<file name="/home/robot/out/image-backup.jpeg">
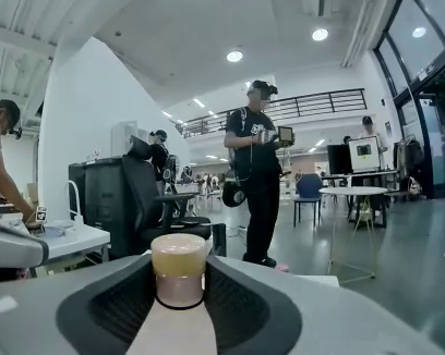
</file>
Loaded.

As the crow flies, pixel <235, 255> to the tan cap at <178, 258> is 5.7ft.
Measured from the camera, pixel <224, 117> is 22.5ft away.
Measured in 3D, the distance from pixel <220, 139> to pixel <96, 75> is 15.8ft.
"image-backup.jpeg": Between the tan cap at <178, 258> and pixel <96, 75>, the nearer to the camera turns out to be the tan cap at <178, 258>.
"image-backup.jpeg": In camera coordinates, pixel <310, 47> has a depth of 15.7ft.
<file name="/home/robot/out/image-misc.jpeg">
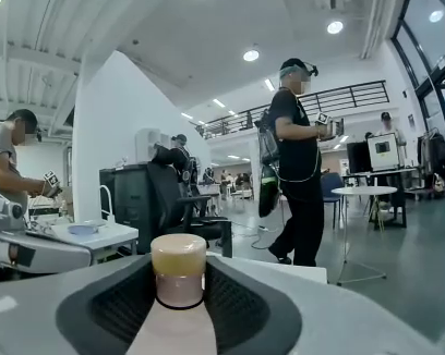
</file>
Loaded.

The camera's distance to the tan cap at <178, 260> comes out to 0.3ft.
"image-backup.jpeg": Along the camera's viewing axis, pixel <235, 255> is 5.4ft out.
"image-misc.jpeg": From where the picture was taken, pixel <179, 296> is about 0.3ft away.
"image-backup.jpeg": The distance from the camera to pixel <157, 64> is 16.9ft.
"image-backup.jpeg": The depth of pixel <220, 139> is 20.8ft.
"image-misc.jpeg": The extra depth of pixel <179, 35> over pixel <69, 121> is 5.5ft.
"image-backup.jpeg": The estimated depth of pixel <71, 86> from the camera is 3.6ft.
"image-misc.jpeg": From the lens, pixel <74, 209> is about 3.9ft away.
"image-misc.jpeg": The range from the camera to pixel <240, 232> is 8.4ft.
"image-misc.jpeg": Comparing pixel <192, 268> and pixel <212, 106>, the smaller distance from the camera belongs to pixel <192, 268>.
